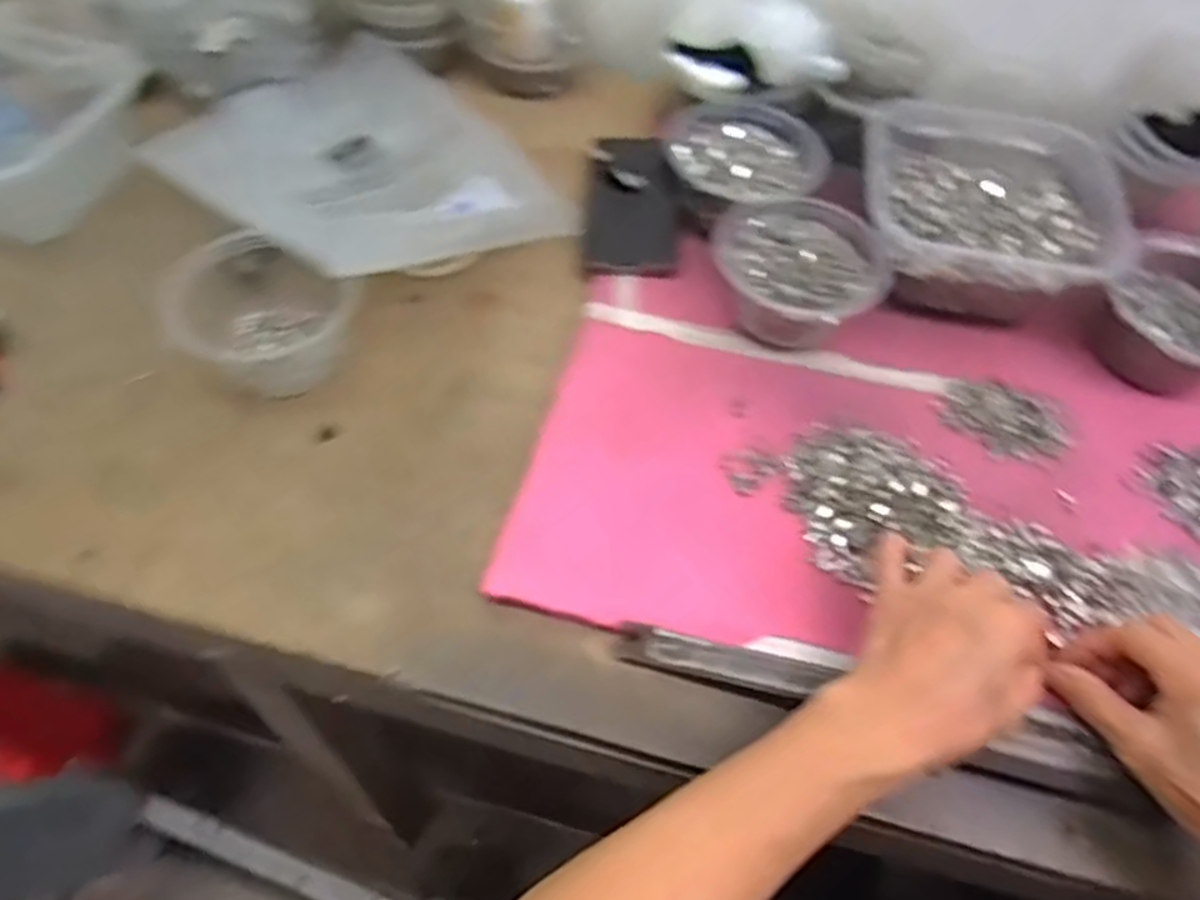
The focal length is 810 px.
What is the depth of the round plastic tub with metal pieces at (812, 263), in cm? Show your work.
Edge pixels: (718, 272), (893, 272)
True size ≈ 12.2 cm
Size in pixels = 893 - 718 = 175 px
Depth = focal length * true size / size in pixels = 810 * 12.2 / 175 = 56.5 cm
